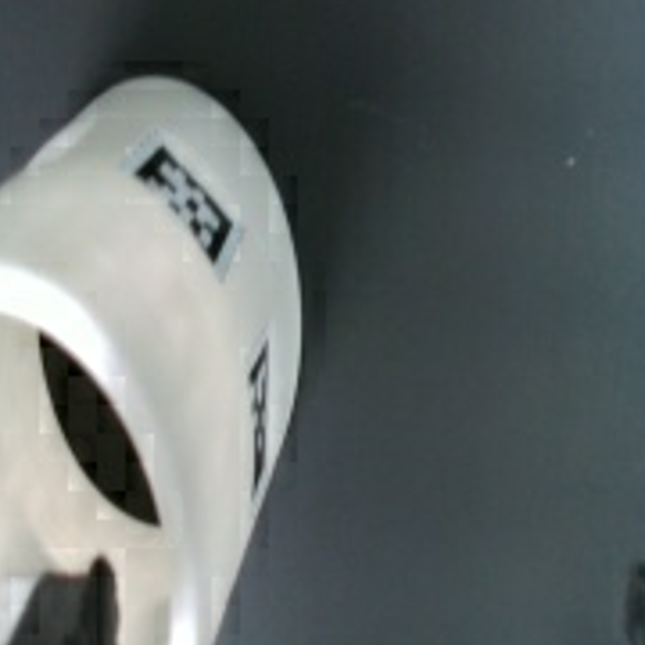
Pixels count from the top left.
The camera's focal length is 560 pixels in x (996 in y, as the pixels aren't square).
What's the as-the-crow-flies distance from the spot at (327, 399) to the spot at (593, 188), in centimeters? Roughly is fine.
9 cm.

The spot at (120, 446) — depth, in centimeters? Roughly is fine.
19 cm.

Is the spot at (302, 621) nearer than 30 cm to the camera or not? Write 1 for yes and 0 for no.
1

